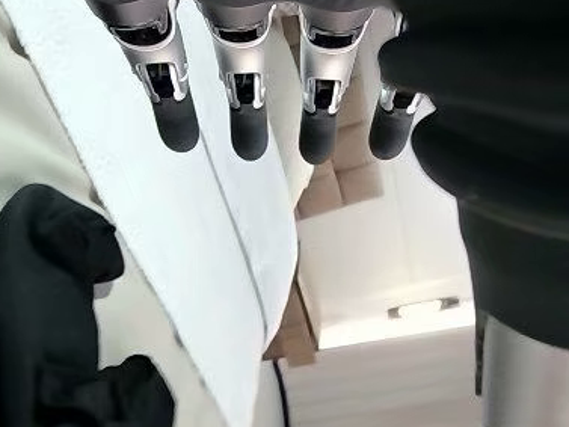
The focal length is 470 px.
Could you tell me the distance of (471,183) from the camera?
62 mm

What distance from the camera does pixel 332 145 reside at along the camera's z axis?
184mm

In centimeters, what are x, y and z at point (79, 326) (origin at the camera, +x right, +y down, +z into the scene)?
(-18.3, 10.1, 41.1)

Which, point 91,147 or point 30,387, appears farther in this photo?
point 91,147

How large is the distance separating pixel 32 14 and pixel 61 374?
1.122 ft

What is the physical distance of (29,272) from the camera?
372 mm

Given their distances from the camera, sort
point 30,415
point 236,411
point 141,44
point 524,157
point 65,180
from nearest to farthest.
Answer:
point 524,157 < point 141,44 < point 30,415 < point 65,180 < point 236,411

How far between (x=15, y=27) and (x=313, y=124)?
0.39 metres

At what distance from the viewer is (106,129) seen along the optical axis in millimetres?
549

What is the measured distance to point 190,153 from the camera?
79.9 centimetres

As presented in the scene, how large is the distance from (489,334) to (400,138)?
0.343 ft

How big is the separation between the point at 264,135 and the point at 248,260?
2.734 ft

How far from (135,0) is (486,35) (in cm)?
7.3

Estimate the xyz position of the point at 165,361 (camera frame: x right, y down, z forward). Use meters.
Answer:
(-0.149, 0.186, 0.574)

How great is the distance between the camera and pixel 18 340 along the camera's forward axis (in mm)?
341

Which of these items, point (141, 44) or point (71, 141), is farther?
point (71, 141)

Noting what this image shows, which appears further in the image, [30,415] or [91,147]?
[91,147]

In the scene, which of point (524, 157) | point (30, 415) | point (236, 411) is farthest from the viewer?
point (236, 411)

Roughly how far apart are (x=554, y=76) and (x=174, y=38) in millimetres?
113

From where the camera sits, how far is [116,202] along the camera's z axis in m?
0.54

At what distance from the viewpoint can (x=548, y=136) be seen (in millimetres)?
52

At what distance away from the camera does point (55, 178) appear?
44.1 centimetres

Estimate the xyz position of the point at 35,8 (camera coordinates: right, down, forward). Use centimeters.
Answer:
(-24.2, -19.9, 47.4)
